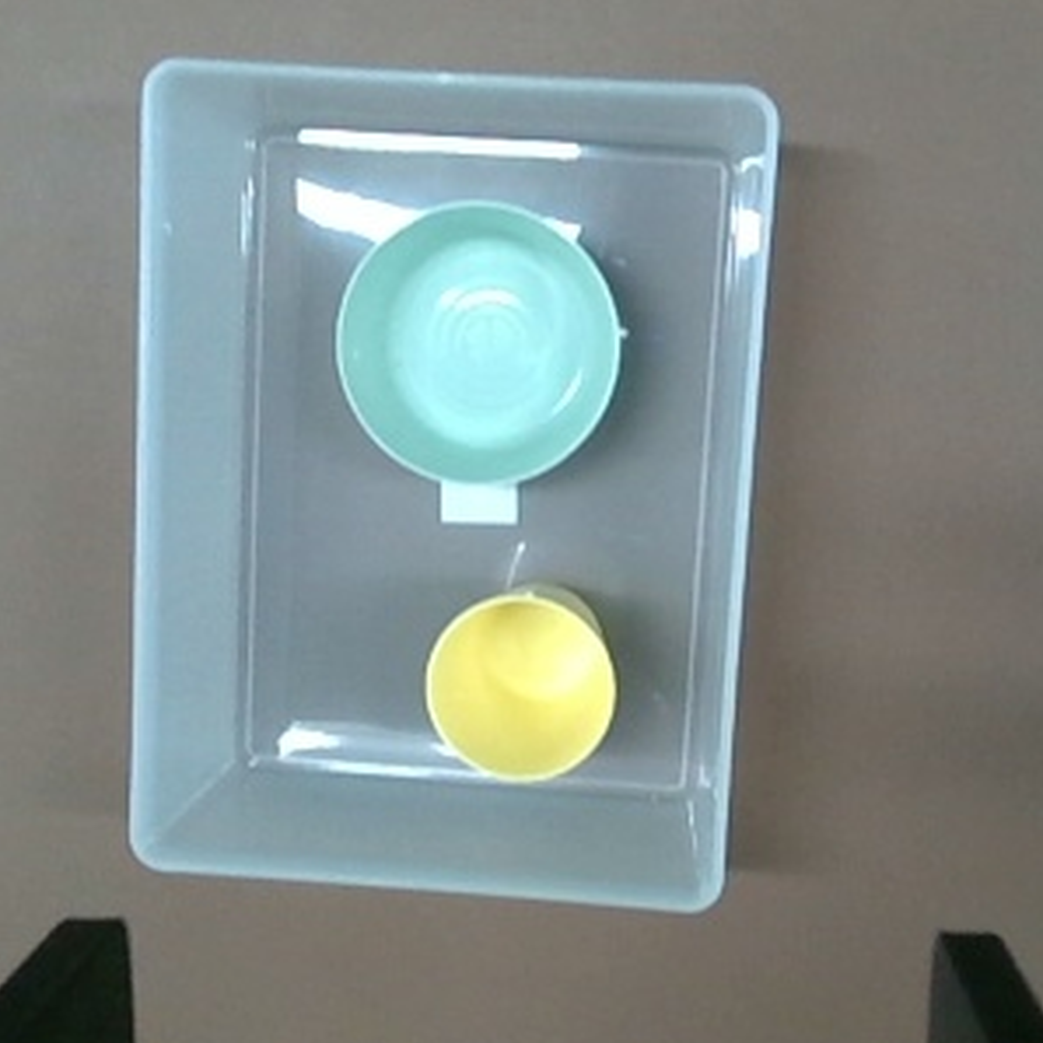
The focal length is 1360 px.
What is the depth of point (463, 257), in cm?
61.2
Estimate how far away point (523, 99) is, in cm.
52.4
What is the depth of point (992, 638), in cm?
62.1
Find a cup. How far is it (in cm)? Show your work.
Position in the image: (519, 680)
Opposite edges: (521, 589), (521, 778)
Size in pixels = 778 - 589 = 189 px
Actual size ≈ 7.8 cm
Depth = focal length * actual size / size in pixels = 1360 * 7.8 / 189 = 56.1 cm
